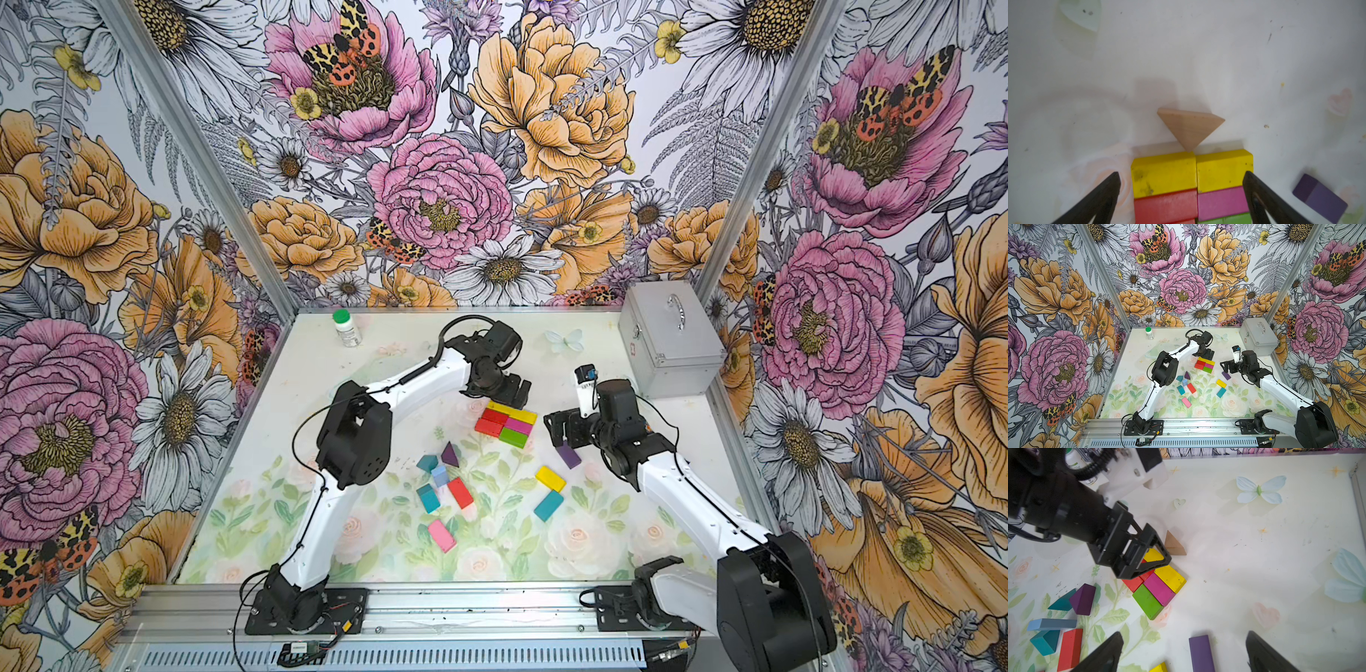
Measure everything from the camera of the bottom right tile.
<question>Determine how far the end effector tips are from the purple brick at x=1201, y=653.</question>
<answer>Looks like 11.4 cm.</answer>
